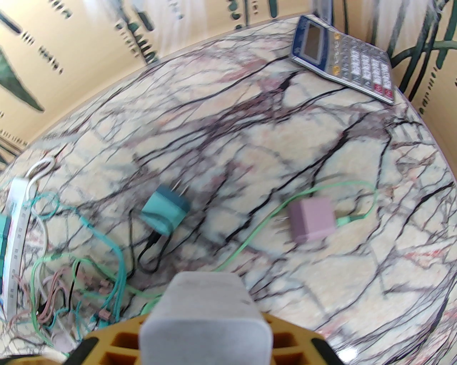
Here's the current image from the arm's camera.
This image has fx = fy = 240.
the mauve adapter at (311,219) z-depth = 21.4 centimeters.
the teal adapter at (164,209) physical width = 4.5 centimeters.
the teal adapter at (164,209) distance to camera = 26.0 centimeters.
